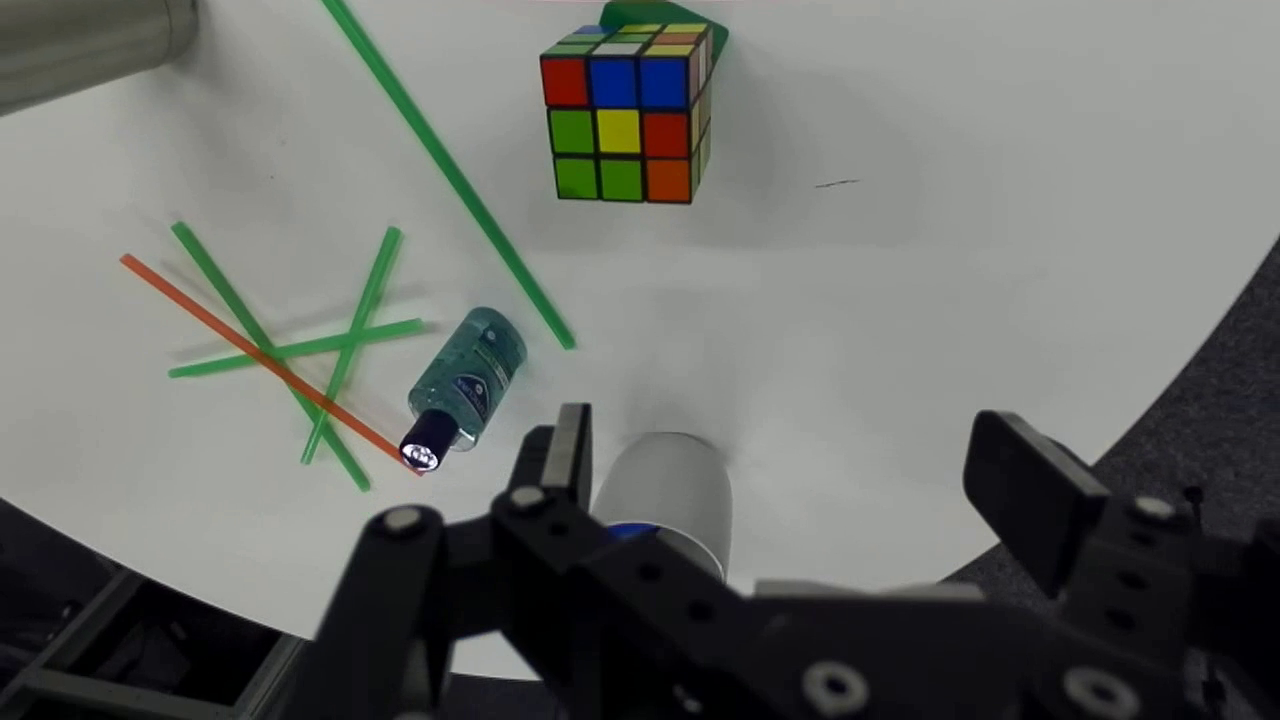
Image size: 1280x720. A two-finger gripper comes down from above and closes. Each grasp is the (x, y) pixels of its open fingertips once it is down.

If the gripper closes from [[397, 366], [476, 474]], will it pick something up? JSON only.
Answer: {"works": true}

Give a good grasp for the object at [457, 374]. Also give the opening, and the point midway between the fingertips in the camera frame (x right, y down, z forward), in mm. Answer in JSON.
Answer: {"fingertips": [[376, 390], [502, 450]], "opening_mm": 80, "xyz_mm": [-111, 36, 400]}

